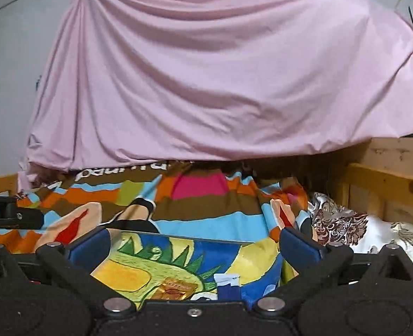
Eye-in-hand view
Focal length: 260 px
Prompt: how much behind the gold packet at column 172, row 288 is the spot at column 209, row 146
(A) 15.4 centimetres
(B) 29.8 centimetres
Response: B

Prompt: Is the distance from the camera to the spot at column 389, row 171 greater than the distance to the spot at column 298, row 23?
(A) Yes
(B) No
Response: B

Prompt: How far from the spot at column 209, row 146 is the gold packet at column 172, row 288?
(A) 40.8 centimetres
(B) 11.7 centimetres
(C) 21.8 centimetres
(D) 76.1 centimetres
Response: A

